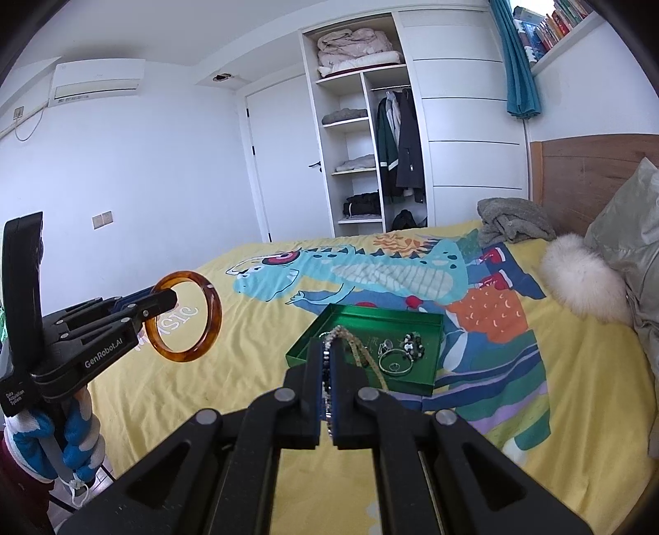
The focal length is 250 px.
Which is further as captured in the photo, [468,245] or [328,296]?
[468,245]

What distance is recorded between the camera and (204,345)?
17.1 cm

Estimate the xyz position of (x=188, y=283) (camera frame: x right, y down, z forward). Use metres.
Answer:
(-0.658, 0.033, 1.086)

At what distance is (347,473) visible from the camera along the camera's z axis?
278 mm

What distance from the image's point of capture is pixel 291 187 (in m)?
2.493

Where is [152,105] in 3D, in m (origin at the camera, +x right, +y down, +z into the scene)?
(-1.490, -1.469, 1.392)

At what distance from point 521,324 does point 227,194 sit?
260.9 cm

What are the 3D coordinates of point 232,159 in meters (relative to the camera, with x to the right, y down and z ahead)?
(-1.003, -1.260, 2.382)

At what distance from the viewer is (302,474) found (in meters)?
0.286

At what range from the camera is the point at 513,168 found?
116.8 centimetres

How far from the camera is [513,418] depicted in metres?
0.256

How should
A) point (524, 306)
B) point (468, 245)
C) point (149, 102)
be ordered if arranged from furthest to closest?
point (149, 102) → point (468, 245) → point (524, 306)

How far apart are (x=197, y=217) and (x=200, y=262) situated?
1.362 feet

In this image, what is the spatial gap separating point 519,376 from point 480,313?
0.755ft

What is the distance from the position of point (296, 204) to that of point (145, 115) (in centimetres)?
178.7

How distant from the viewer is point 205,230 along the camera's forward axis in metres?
2.169

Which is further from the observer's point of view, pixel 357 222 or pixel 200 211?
pixel 200 211

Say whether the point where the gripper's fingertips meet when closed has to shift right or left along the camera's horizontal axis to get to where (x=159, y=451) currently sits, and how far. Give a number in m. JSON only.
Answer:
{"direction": "left", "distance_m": 0.048}

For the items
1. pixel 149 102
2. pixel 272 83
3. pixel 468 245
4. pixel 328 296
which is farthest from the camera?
pixel 272 83

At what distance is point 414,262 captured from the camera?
2.914ft

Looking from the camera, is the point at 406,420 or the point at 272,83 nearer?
the point at 406,420

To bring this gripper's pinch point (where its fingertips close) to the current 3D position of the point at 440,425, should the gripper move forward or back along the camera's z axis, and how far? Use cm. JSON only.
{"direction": "back", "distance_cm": 6.8}

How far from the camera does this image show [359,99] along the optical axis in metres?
1.781

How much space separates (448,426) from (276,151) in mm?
2741

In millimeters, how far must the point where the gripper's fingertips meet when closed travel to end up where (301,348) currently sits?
443

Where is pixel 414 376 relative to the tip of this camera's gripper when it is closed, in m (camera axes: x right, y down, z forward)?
(0.166, 0.153, 0.303)

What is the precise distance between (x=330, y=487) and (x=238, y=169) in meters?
2.828
